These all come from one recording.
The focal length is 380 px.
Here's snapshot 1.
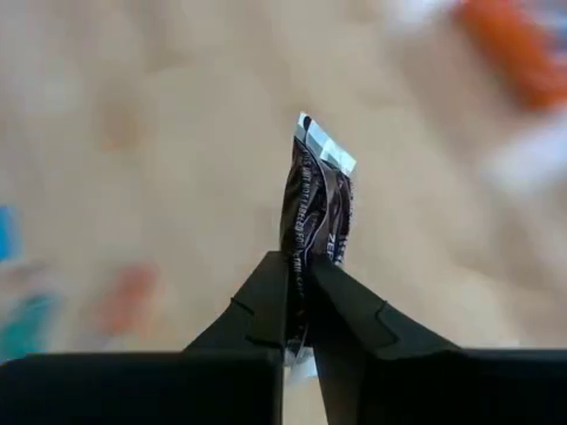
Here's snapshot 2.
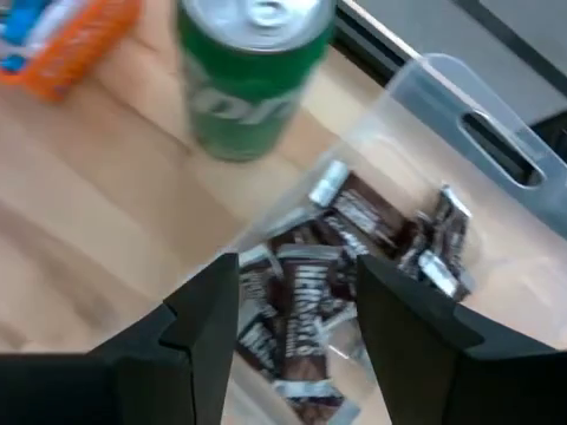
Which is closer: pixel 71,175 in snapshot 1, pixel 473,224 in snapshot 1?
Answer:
pixel 71,175 in snapshot 1
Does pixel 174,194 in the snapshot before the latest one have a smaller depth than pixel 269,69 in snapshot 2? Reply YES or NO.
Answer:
NO.
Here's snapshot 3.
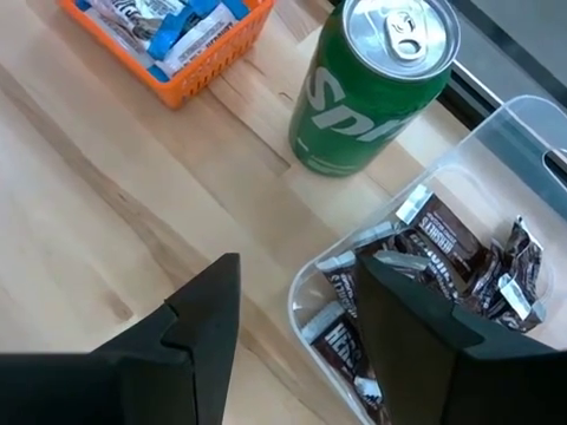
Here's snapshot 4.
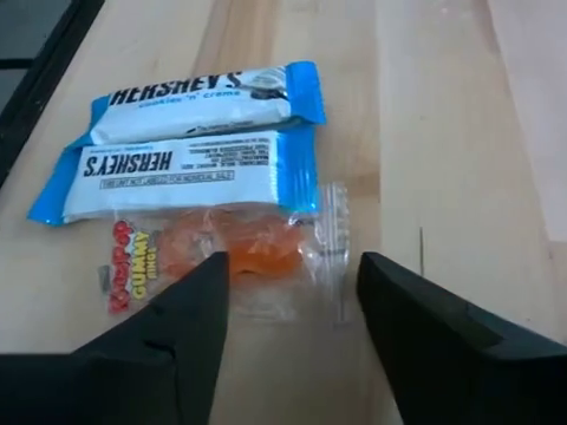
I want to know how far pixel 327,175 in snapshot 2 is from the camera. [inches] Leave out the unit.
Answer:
9.7
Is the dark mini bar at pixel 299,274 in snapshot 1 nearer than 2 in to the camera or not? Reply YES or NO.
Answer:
NO.
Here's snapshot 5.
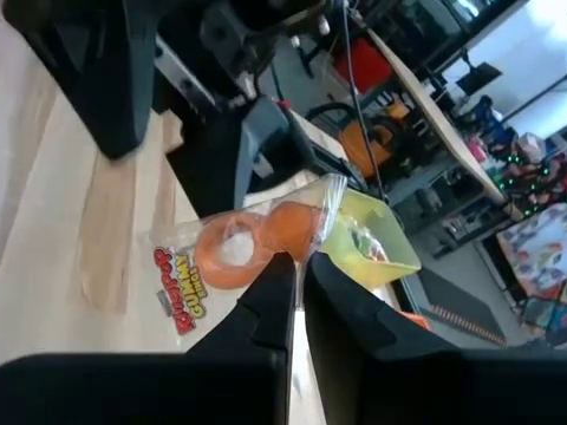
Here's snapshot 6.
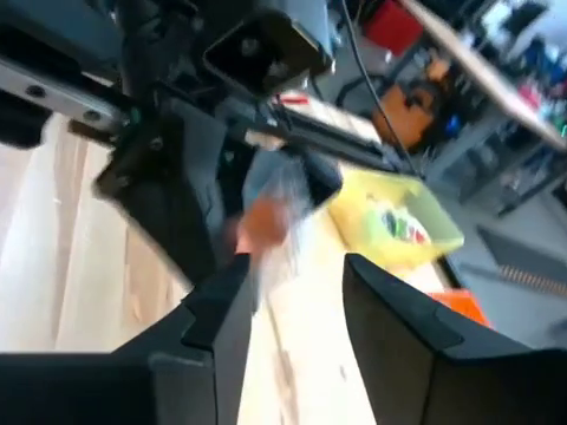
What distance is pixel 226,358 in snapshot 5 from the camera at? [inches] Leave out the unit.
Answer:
1.4
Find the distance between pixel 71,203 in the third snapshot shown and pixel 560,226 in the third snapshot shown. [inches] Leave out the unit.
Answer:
13.9
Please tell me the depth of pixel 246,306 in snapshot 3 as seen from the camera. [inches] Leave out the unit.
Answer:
9.9
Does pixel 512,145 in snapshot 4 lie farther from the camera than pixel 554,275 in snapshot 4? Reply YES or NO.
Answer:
YES.
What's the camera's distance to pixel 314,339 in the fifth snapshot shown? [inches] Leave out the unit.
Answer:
3.5
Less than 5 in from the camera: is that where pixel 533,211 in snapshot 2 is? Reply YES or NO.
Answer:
NO.
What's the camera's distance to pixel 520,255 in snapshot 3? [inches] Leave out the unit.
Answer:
10.1
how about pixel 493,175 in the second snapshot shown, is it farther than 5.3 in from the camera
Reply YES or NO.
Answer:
YES.
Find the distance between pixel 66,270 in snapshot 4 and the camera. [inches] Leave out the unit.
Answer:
4.7
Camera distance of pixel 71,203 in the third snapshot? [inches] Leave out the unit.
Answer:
9.9
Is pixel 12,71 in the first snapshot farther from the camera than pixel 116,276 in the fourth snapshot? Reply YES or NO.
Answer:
YES.
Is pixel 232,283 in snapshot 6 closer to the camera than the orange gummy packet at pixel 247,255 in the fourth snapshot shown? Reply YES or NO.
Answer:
YES.
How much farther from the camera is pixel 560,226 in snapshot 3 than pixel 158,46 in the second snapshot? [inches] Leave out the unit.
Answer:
1.5
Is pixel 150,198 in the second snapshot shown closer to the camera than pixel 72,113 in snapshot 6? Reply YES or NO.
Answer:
NO.
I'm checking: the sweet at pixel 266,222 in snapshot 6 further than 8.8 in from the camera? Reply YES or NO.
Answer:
NO.
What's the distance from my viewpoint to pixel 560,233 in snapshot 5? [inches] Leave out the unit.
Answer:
167.3
